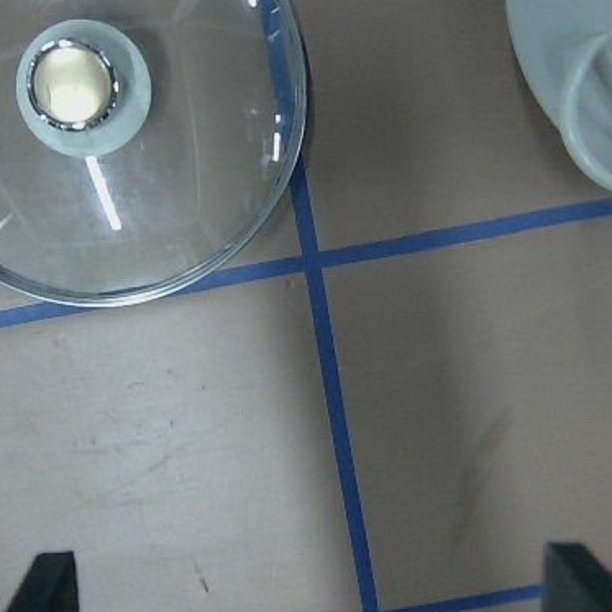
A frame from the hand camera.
the lid @ 94,64 alignment move from the tool axis ... Left by 0.09 metres, up by 0.15 metres.
the lid @ 94,64 distance along gripper axis ... 0.24 metres.
